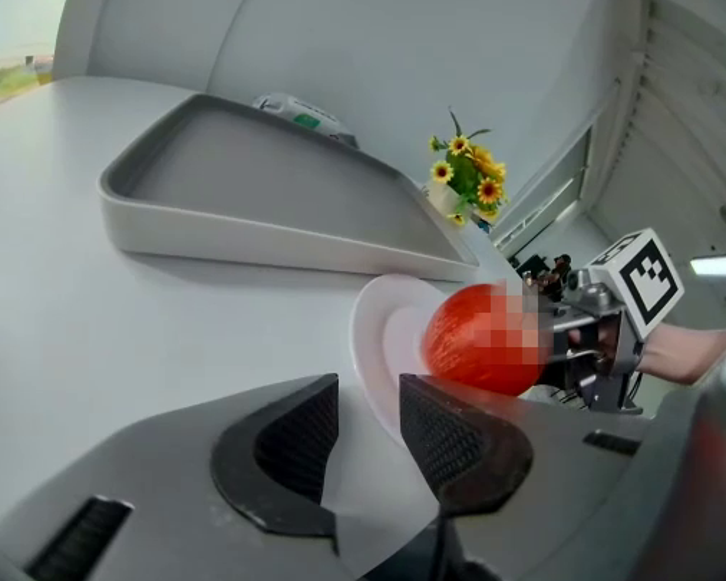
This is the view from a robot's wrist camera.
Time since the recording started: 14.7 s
For this image, determine the depth of the spot at pixel 178,316. In inches, please. Number only.
Answer: 3.5
I want to know how far the spot at pixel 484,187 is from the camera. In inches, please. Number only.
Answer: 10.4
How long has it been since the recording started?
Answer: It has been 14.7 seconds since the recording started.
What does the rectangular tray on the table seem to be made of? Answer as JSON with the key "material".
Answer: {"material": "plastic"}
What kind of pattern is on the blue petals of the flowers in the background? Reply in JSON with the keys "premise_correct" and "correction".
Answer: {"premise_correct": false, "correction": "The flowers' petals are yellow, not blue."}
I'd like the distance from the camera to the apple seen at 479,339. In inches, please. Number only.
Answer: 5.0
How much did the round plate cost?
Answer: Can't tell from the photo.
